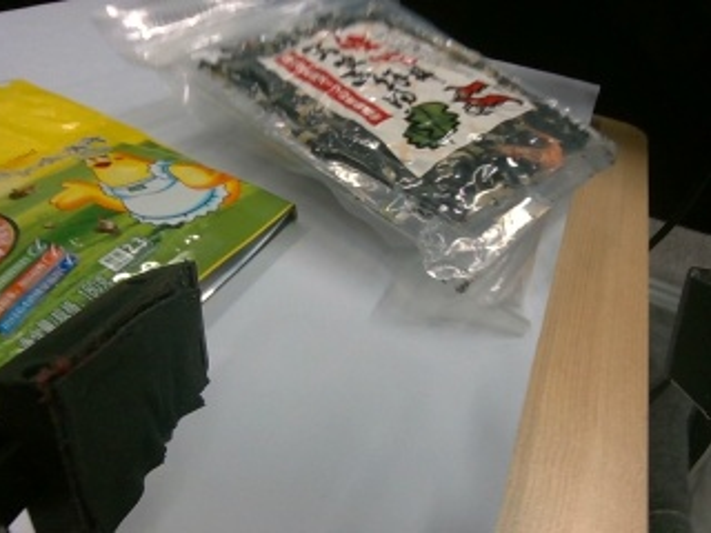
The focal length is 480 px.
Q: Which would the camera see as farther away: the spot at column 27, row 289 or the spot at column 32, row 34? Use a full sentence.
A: Between the spot at column 27, row 289 and the spot at column 32, row 34, the greater distance from the camera belongs to the spot at column 32, row 34.
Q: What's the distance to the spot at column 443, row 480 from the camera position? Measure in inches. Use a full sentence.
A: The distance from the camera to the spot at column 443, row 480 comes out to 5.7 inches.
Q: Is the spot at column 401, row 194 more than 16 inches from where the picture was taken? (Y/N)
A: N
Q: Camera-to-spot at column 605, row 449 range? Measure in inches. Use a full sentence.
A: The estimated depth of the spot at column 605, row 449 from the camera is 6.5 inches.
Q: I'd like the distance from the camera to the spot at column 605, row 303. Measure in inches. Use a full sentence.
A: From the viewpoint of this photo, the spot at column 605, row 303 is 8.8 inches away.
